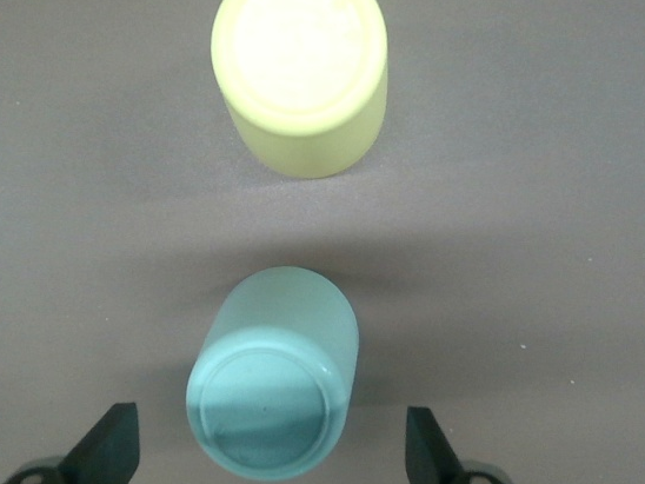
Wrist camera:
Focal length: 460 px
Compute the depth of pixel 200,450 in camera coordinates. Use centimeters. Somewhere near 24.1 cm.
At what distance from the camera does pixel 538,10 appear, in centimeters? Estimated at 22.1 cm.
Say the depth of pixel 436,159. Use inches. Depth: 8.9 in.
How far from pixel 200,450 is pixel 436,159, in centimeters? Roughly 19.6 cm.
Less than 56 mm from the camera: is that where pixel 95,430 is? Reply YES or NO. NO
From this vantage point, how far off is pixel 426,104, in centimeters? I'd estimate 22.5 cm.
